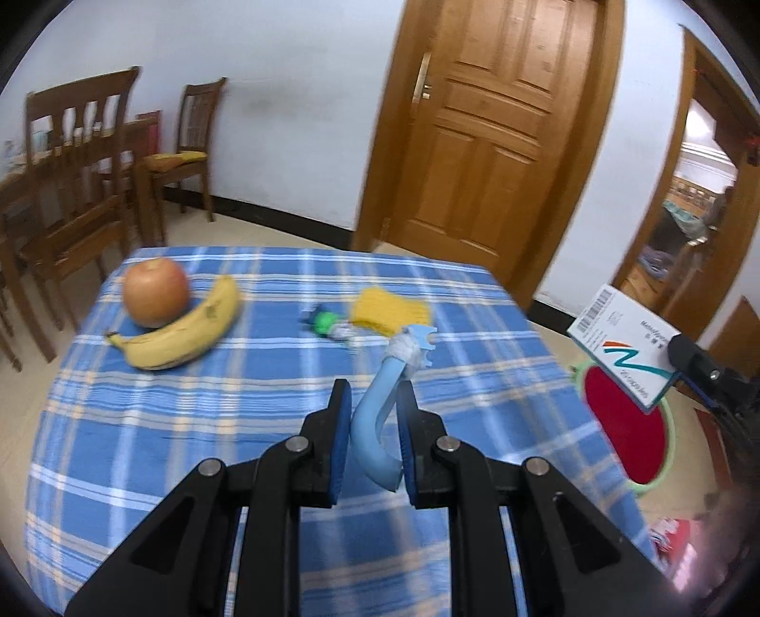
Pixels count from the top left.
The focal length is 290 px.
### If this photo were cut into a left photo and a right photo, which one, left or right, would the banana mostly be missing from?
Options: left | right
right

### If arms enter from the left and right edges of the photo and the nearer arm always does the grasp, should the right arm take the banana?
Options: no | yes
no

